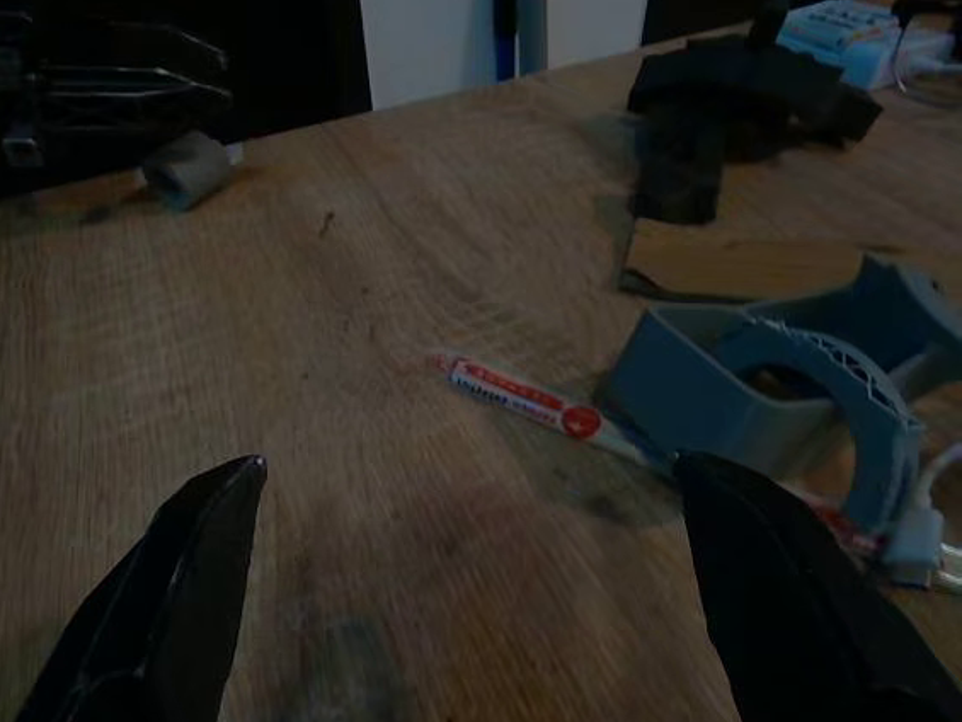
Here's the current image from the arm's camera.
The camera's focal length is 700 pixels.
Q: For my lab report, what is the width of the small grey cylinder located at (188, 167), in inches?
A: ~1.5 inches
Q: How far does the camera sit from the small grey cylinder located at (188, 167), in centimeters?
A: ~32.1 centimeters
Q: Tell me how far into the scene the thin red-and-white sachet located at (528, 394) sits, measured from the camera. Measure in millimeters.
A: ~212 millimeters
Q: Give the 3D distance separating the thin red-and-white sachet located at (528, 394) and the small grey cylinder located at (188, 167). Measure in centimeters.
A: ~20.3 centimeters
